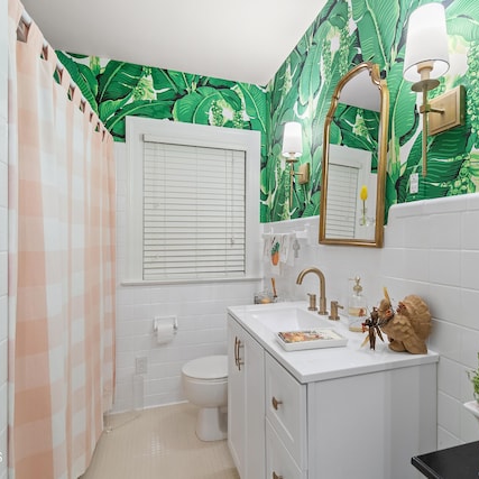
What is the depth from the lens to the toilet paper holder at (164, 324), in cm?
233.2
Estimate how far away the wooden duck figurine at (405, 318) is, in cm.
99.1
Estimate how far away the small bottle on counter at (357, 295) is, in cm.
134.0
